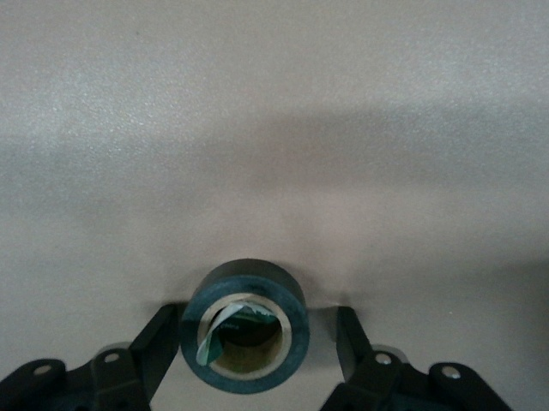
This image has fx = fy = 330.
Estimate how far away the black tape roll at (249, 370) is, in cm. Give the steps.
True size ≈ 5.2 cm
Edges: (244, 259), (244, 393)
Apparent size = 393 - 259 = 134 px
Distance = focal length × true size / apparent size = 330 × 5.2 / 134 = 12.8 cm
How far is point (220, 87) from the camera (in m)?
0.125
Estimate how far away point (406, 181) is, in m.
0.131
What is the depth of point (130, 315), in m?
0.148
